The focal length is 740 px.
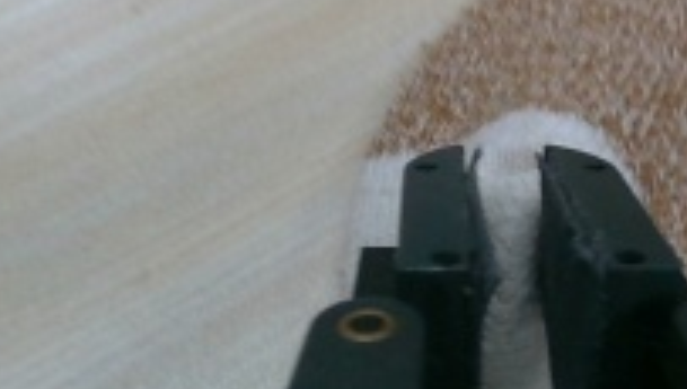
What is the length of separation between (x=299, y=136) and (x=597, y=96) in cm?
6.6

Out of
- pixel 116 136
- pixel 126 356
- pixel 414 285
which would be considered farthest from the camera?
pixel 116 136

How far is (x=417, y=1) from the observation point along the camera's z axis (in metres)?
0.18

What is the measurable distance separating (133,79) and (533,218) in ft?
0.33

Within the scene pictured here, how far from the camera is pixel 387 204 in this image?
5.79 inches

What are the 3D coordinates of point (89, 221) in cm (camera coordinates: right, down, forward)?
(-4.9, 0.5, 15.2)

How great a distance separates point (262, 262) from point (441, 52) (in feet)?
0.21

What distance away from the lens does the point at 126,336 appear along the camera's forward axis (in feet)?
0.46

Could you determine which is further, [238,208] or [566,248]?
[238,208]

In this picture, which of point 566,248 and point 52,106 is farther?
point 52,106

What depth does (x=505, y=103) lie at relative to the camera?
157 mm

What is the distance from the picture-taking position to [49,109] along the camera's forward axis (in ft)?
0.54

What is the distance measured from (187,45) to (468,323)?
0.12m

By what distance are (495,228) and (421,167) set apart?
0.047ft

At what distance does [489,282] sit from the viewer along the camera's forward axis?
3.71 inches

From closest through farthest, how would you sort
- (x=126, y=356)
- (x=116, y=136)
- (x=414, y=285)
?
(x=414, y=285)
(x=126, y=356)
(x=116, y=136)

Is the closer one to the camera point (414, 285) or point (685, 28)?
point (414, 285)

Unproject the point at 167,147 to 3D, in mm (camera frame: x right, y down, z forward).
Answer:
(-36, -10, 160)

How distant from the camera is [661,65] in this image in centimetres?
15.9

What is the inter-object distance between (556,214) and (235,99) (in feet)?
0.30

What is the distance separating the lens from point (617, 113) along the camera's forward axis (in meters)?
0.15

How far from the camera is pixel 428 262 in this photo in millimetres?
79

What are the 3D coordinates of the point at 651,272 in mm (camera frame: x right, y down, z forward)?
(32, 8, 72)
